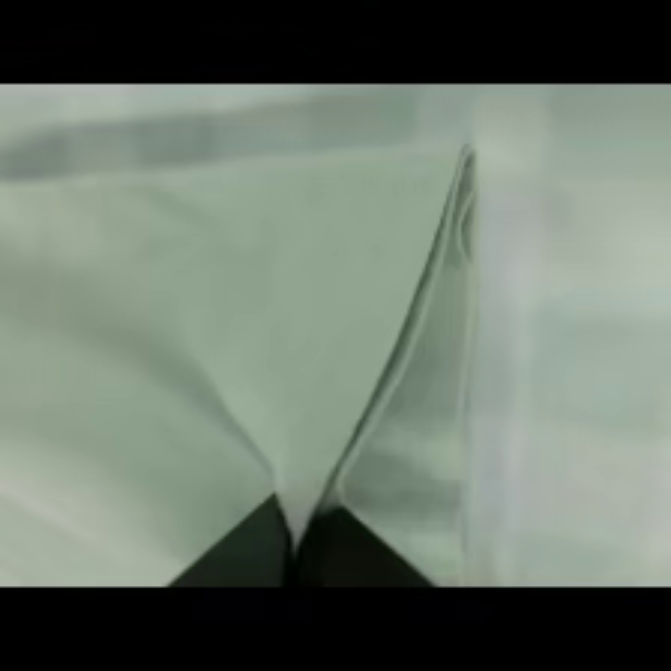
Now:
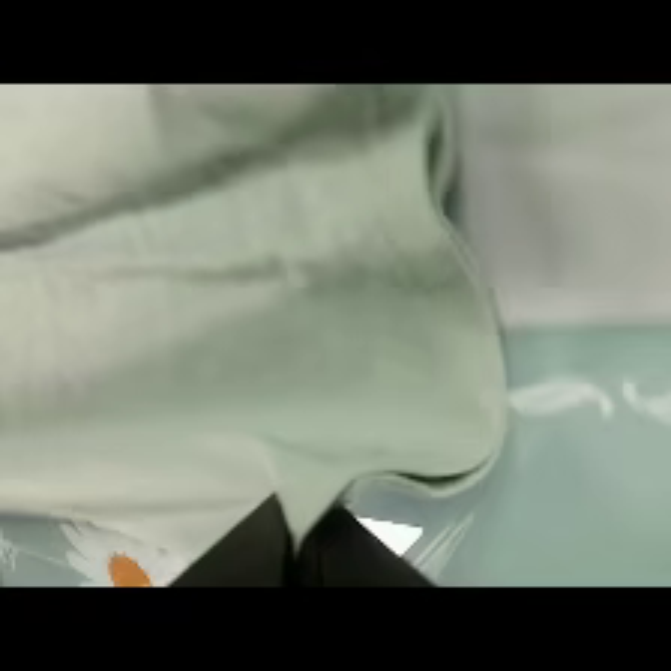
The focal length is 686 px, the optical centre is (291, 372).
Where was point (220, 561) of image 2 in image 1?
on the gripper
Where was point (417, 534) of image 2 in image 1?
out of view
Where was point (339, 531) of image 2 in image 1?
on the gripper
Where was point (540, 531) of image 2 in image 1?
out of view
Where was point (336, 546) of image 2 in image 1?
on the gripper
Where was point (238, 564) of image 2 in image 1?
on the gripper
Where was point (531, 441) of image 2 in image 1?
out of view
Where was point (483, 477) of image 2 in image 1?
out of view
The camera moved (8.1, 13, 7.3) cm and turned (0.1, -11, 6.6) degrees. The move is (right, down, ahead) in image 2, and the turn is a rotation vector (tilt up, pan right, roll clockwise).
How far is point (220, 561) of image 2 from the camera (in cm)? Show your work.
Match in image 1: it moves with the camera, so can't triangulate
Depth ~ 14.1 cm
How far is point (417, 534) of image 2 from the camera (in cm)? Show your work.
Match in image 1: out of view, so can't triangulate
Depth ~ 23.4 cm
